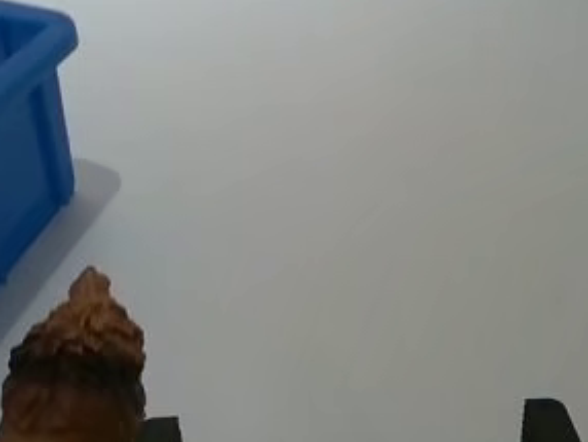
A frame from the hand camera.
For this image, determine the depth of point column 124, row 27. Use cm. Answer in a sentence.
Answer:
Along the camera's viewing axis, point column 124, row 27 is 44.8cm out.
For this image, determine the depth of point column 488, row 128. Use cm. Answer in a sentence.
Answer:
Along the camera's viewing axis, point column 488, row 128 is 38.2cm out.
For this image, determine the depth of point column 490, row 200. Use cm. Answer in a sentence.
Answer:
Along the camera's viewing axis, point column 490, row 200 is 34.1cm out.
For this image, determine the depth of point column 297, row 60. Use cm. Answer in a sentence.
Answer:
Along the camera's viewing axis, point column 297, row 60 is 42.5cm out.
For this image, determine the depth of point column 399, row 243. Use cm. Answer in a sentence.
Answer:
Along the camera's viewing axis, point column 399, row 243 is 31.9cm out.
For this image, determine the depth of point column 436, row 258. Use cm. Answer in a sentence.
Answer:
Along the camera's viewing axis, point column 436, row 258 is 31.3cm out.
